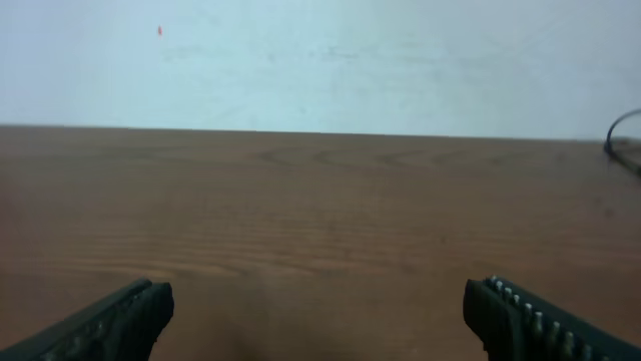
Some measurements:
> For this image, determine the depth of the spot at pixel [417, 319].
Looks like 28.2 cm.
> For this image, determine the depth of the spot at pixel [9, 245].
Looks like 32.6 cm.
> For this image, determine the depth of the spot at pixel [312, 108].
Looks like 59.5 cm.
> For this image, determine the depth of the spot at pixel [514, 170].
Looks like 54.2 cm.
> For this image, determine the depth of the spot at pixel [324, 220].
Looks like 39.6 cm.
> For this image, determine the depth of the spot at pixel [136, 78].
Looks like 54.5 cm.
